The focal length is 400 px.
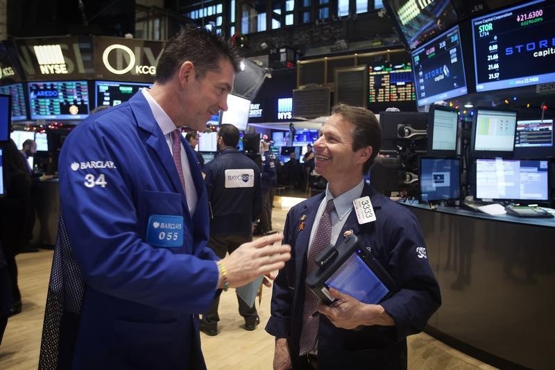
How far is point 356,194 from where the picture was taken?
1.63 metres

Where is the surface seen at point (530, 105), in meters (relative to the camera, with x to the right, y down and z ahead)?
(2.80, -0.88, 4.39)

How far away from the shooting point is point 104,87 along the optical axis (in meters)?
6.18

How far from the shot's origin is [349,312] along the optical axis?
4.14 ft

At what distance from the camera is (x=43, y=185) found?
6.36 metres

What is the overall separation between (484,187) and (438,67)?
5.26 feet

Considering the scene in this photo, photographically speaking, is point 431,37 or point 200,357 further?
point 431,37

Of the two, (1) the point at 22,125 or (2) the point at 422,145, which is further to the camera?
(1) the point at 22,125

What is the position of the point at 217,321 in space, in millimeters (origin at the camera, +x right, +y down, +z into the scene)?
(-560, 1269, 3699)

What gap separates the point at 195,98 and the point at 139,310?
25.3 inches

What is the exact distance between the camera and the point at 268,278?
160 centimetres

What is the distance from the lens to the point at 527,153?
429 centimetres

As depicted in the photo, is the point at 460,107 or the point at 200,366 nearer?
the point at 200,366

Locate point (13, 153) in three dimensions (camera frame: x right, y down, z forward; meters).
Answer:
(-2.70, -0.32, 4.05)

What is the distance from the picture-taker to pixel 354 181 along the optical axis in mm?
1666

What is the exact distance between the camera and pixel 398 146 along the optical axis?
12.8 feet

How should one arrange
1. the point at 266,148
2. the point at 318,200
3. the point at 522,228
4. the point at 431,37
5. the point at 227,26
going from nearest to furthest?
the point at 318,200
the point at 522,228
the point at 431,37
the point at 266,148
the point at 227,26

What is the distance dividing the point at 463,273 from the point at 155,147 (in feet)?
9.79

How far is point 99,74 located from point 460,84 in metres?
5.09

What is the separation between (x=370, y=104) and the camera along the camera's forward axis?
8688 mm

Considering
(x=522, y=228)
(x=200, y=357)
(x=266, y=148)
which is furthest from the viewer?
(x=266, y=148)

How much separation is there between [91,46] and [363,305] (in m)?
6.20

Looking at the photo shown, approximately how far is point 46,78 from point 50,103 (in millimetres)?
393
